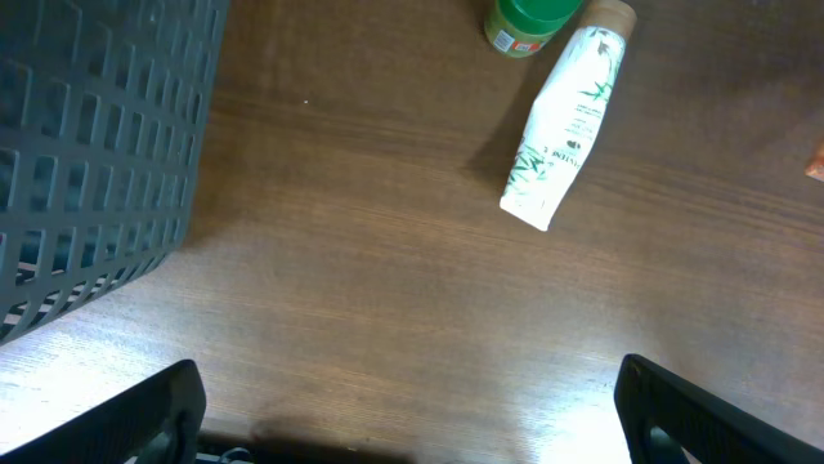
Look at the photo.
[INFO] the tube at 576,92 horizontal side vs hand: right
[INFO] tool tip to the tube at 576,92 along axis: 332 mm
